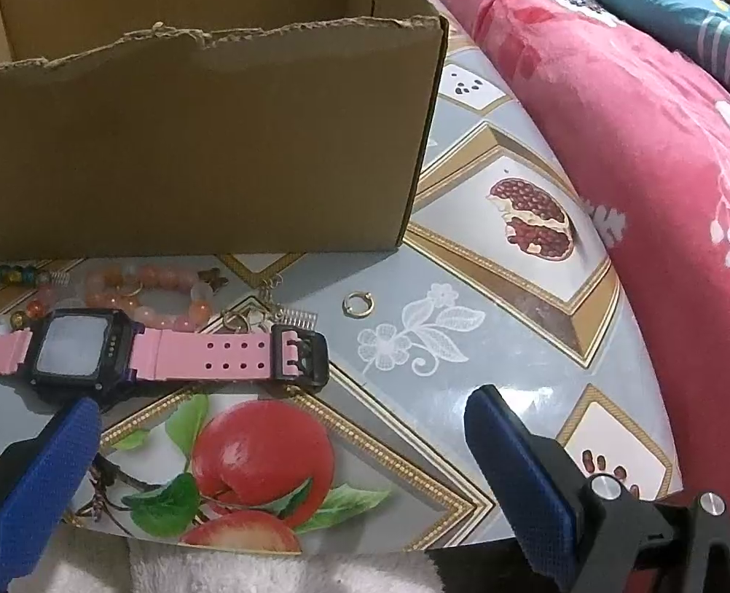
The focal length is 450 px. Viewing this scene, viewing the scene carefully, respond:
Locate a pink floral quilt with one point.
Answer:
(685, 227)

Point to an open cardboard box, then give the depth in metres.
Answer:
(153, 140), 0.146 metres

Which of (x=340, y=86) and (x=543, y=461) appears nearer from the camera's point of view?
(x=543, y=461)

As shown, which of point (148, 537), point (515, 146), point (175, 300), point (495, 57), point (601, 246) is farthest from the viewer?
point (495, 57)

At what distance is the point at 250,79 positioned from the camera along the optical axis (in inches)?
5.29

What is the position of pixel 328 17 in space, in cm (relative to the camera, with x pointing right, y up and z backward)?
(-2.2, 23.1, -32.3)

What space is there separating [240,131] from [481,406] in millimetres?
123

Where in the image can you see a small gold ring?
(357, 306)

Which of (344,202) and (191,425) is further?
(344,202)

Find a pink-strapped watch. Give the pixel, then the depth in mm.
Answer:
[109,355], 150 mm

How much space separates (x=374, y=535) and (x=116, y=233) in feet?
0.555

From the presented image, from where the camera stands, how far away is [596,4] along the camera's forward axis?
55.8cm

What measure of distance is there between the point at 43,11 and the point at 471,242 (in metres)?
0.388

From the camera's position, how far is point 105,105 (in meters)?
0.129

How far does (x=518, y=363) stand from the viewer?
0.620 ft

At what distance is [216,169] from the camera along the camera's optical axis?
0.537ft

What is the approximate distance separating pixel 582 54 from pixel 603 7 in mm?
382

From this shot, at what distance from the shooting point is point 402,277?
20.9 cm

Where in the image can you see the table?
[503,344]

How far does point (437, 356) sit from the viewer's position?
0.612ft

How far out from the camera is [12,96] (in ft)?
0.371

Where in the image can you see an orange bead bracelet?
(153, 293)

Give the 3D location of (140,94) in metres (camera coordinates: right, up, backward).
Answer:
(-0.075, 0.070, -0.129)
